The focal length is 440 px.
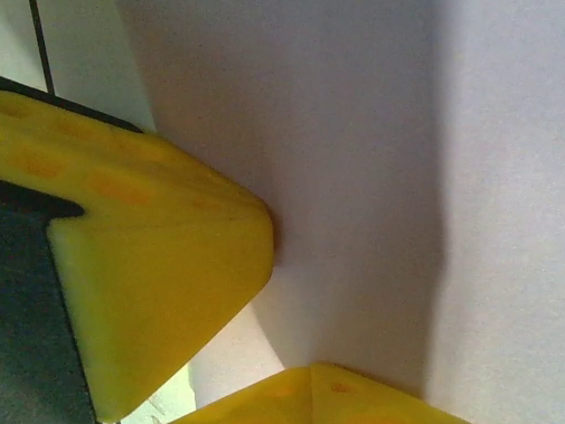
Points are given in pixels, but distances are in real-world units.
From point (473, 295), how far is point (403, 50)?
0.037 m

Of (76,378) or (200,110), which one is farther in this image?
(200,110)

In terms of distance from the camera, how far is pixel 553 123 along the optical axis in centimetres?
5.3

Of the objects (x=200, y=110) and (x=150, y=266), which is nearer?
(x=150, y=266)

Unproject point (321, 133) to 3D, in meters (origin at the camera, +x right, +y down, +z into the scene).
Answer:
(0.007, -0.013, 0.074)

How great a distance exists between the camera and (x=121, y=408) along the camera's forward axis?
6.7 centimetres

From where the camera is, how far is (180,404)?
0.132 metres

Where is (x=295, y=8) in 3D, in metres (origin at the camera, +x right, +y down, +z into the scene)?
(0.002, -0.032, 0.071)

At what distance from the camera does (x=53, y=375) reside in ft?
0.202

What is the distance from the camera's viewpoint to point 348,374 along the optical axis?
8.3 centimetres

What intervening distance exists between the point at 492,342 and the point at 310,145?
0.043m

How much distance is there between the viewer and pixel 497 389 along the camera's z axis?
0.067m

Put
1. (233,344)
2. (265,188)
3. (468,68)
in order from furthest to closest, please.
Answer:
1. (233,344)
2. (265,188)
3. (468,68)

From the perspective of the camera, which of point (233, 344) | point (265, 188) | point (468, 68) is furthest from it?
point (233, 344)

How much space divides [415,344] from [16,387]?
0.200 ft

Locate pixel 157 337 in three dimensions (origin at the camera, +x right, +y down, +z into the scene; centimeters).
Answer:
(-1.9, 1.9, 6.7)

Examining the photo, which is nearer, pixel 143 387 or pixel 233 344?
pixel 143 387

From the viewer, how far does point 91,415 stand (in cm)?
6.6

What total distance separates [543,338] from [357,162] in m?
0.038

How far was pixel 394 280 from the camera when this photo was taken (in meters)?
0.073

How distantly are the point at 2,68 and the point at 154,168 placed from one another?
0.305ft

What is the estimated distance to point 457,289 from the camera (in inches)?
2.63

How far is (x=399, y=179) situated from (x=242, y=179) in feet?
0.111
